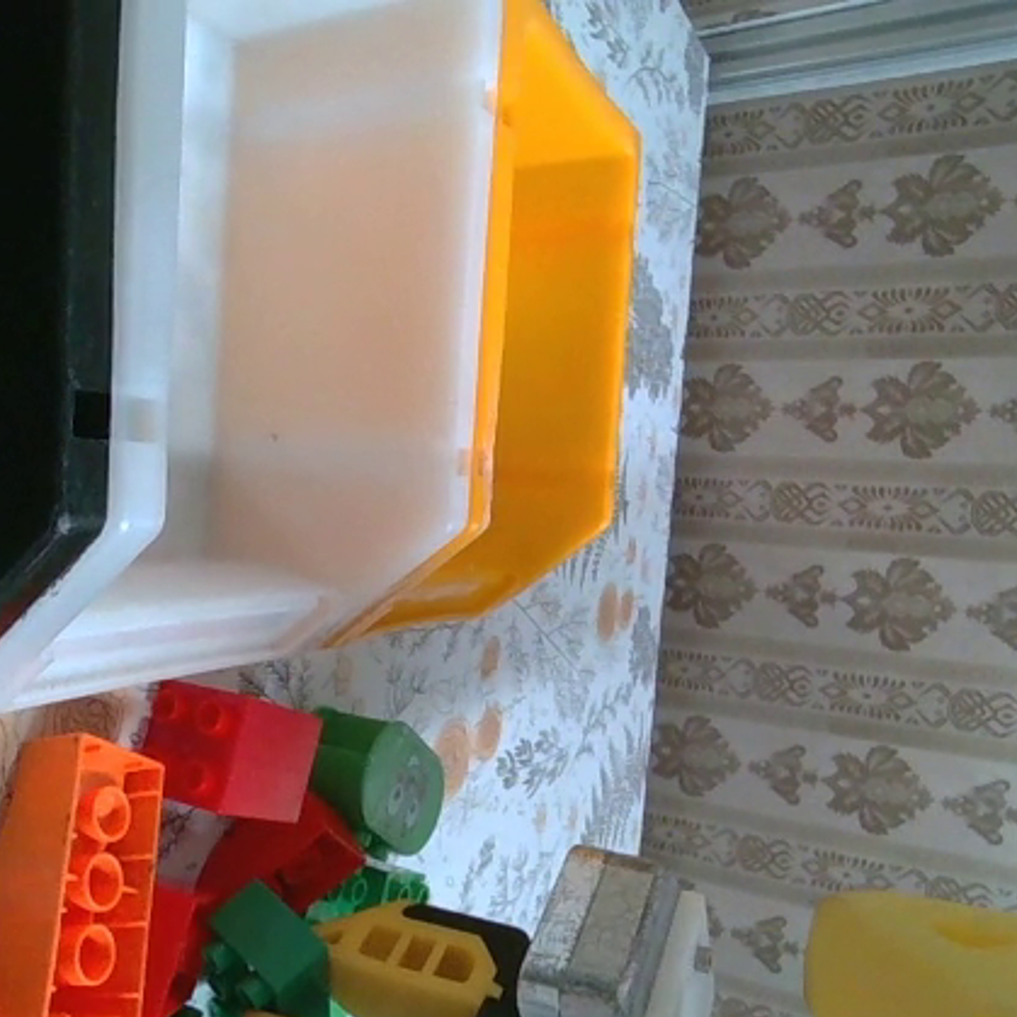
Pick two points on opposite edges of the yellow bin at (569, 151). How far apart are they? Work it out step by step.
Actual size ≈ 18.2 cm
Opposite edges: (462, 618), (604, 90)
Size in pixels = √((604 - 462)² + (618 - 90)²) = 547 px
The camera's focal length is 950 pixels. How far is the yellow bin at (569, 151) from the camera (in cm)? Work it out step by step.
Depth = focal length · actual size / size in pixels = 950 · 18.2 / 547 = 31.6 cm
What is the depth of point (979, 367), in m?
0.650
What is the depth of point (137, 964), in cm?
22.2
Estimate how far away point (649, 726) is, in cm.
72.9
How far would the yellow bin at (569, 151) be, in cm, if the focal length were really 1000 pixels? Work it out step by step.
Depth = focal length · actual size / size in pixels = 1000 · 18.2 / 547 = 33.3 cm
